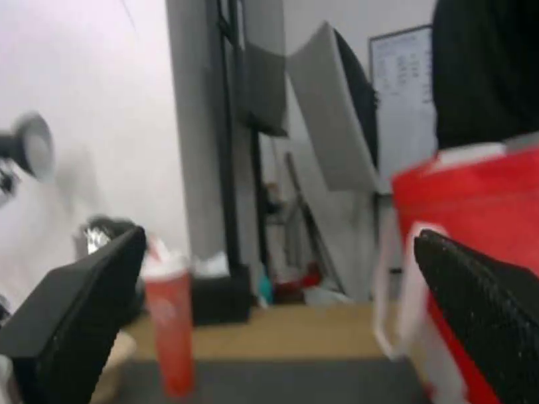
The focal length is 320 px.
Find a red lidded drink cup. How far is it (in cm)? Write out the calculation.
Location: (170, 325)
Opposite edges: (151, 319), (192, 314)
Size in the image = sqrt((192 - 151)**2 + (319 - 314)**2) = 41 px
True size ~ 7.1 cm
Distance from the camera = focal length * true size / size in the image = 320 * 7.1 / 41 = 55.4 cm
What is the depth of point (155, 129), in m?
0.907
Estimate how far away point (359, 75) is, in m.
1.726
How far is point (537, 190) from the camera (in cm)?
24.5
